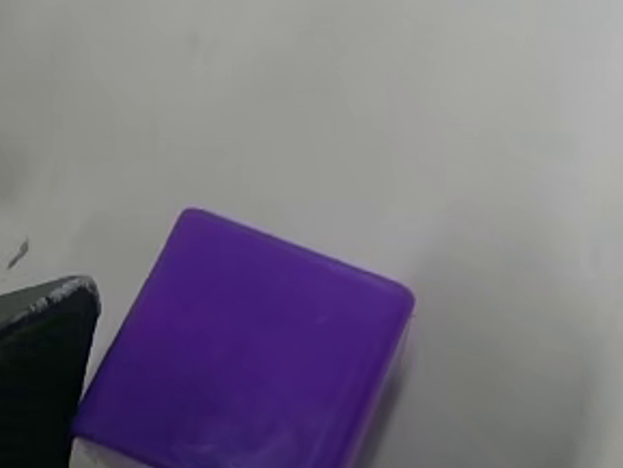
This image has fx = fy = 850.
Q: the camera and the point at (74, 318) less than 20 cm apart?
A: Yes.
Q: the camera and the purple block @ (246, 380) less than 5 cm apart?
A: No.
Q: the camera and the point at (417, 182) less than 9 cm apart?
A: No.
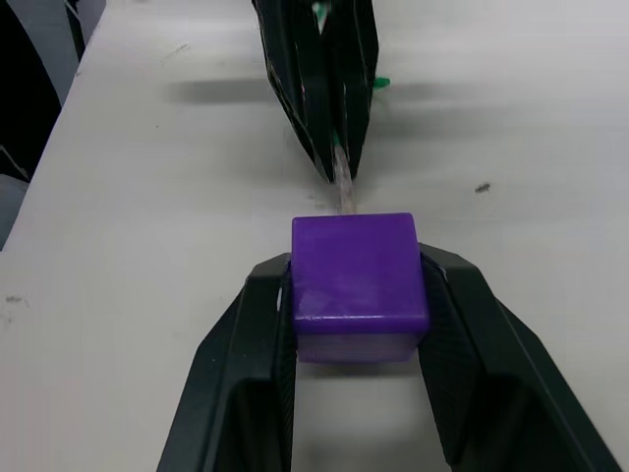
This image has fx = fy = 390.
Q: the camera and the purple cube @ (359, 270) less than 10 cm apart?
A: Yes.
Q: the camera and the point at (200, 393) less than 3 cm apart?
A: No.
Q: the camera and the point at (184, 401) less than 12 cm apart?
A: Yes.
